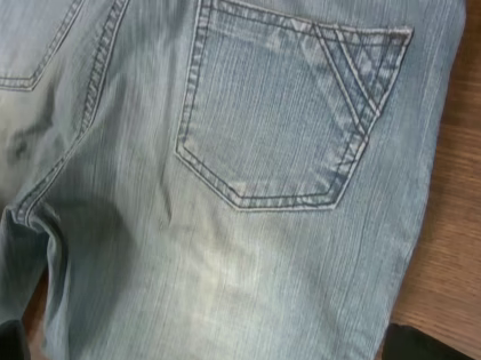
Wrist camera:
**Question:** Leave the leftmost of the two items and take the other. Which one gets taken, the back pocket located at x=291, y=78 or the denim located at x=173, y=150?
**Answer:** The back pocket.

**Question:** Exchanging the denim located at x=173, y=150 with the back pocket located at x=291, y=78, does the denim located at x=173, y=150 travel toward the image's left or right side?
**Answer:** Right.

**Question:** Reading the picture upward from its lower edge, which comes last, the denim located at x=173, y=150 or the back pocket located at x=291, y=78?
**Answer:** The back pocket.

